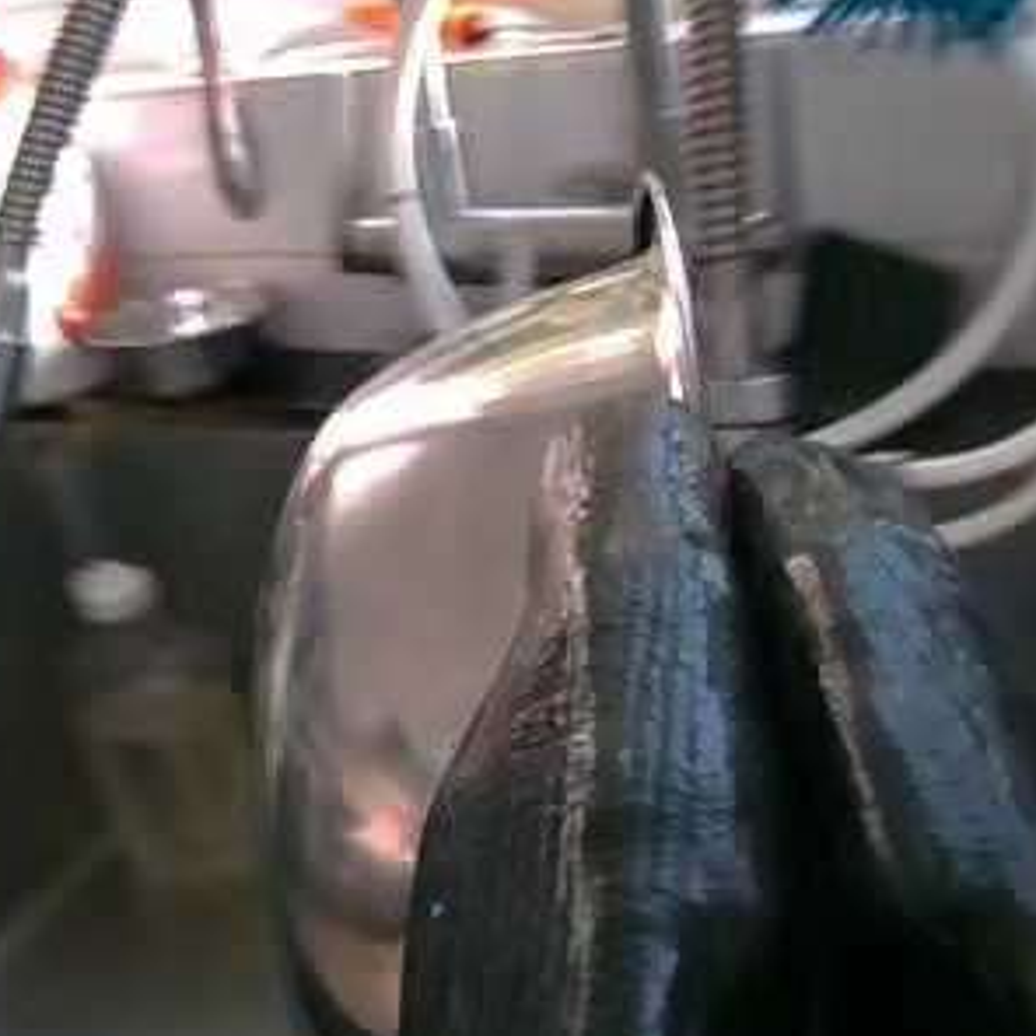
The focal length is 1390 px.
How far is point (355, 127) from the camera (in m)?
0.614
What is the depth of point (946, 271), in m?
0.487
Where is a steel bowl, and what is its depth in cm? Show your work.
Location: (173, 344)
Edges: (93, 351), (253, 337)
Size in the image = sqrt((253 - 93)^2 + (351 - 337)^2) = 161 px
Real size: about 7.8 cm
Distance = focal length * real size / size in the image = 1390 * 7.8 / 161 = 67.3 cm
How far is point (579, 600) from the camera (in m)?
0.069
